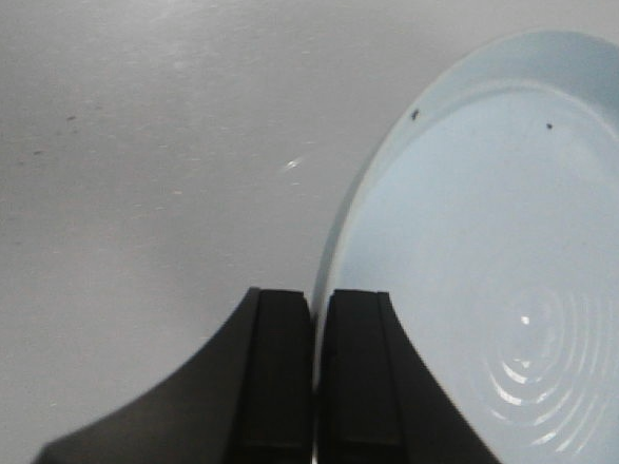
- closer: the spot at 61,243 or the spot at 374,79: spot at 61,243
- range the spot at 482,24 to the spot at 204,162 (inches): 6.0
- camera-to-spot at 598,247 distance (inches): 7.1
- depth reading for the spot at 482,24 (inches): 9.8
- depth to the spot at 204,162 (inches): 8.6
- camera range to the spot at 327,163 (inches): 9.1
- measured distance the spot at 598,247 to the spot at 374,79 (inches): 4.6
